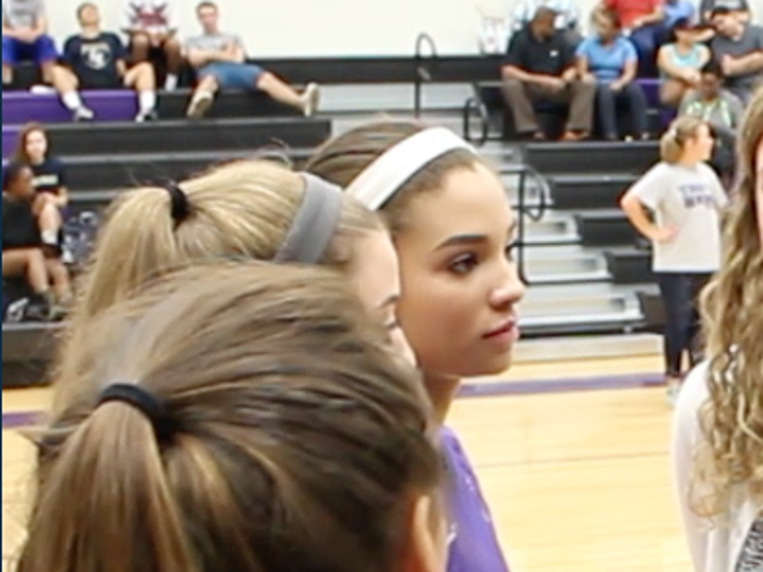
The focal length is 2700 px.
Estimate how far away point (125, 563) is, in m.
1.97
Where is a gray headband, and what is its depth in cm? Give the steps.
Position in the image: (312, 222)
Edge pixels: (296, 263), (327, 183)
Size in pixels = sqrt((327 - 296)^2 + (263 - 183)^2) = 86 px
Physical size: about 7.1 cm
Distance = focal length * physical size / size in pixels = 2700 * 7.1 / 86 = 222.9 cm
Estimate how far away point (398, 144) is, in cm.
238.7
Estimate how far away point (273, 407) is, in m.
1.98
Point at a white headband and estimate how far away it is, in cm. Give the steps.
Position in the image: (403, 164)
Edge pixels: (351, 195), (452, 133)
Size in pixels = sqrt((452 - 351)^2 + (195 - 133)^2) = 119 px
Physical size: about 10.5 cm
Distance = focal length * physical size / size in pixels = 2700 * 10.5 / 119 = 238.2 cm
